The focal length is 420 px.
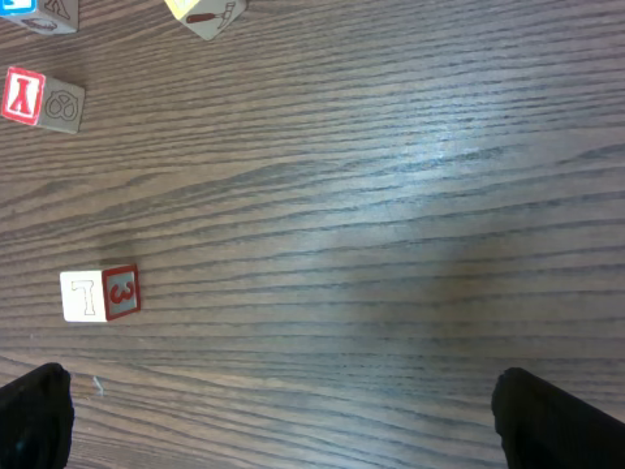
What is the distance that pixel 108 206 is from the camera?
0.857ft

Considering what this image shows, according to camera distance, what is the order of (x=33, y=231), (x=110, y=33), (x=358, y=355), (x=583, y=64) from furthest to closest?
(x=33, y=231) > (x=110, y=33) > (x=358, y=355) > (x=583, y=64)

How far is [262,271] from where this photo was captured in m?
0.23

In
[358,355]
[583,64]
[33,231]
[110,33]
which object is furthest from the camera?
[33,231]

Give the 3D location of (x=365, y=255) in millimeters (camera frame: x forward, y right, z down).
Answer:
(218, 27, 11)

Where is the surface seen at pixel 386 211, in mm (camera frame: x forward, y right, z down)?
(213, 36, -11)

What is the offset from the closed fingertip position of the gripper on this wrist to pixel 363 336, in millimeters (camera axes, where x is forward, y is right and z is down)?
(126, 31, 19)

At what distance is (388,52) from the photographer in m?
0.21

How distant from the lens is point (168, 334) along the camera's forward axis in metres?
0.26

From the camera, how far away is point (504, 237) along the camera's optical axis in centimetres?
19.9

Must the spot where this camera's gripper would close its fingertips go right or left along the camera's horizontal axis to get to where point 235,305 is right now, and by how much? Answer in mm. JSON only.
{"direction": "left", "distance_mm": 40}

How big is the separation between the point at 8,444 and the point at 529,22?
0.23m

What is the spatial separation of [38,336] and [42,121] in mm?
149

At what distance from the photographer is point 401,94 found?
0.21 m

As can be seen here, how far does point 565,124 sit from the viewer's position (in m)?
0.19

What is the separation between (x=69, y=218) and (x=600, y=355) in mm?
306

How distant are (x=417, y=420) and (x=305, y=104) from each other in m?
0.17

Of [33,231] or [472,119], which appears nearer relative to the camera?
[472,119]

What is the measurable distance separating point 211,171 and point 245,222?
0.04 meters

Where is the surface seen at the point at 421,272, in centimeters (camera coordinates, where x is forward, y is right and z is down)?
(21.1, 5.3, 1.9)

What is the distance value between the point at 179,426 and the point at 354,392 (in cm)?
11.5

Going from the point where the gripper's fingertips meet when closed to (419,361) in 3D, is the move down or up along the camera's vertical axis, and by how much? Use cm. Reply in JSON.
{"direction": "down", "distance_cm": 2.9}

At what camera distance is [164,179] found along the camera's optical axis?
0.25m

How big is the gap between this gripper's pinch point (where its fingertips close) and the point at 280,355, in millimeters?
144

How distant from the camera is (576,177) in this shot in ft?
0.62

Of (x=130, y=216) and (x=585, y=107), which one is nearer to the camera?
(x=585, y=107)

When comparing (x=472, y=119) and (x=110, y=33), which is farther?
(x=110, y=33)
